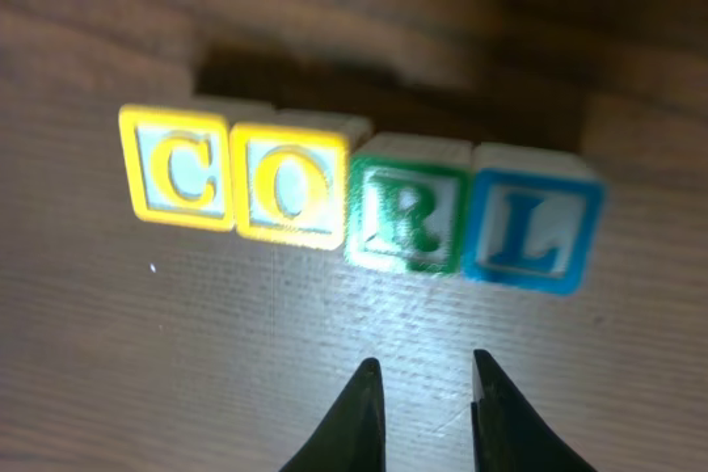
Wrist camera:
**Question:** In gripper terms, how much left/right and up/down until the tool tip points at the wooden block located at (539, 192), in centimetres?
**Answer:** Adjust 2.9 centimetres to the right and 3.9 centimetres up.

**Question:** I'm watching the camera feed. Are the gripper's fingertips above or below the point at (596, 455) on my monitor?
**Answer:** The gripper's fingertips appear above the point at (596, 455) in the image.

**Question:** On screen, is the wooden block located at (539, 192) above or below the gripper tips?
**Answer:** In the picture, the wooden block located at (539, 192) is above the gripper tips.

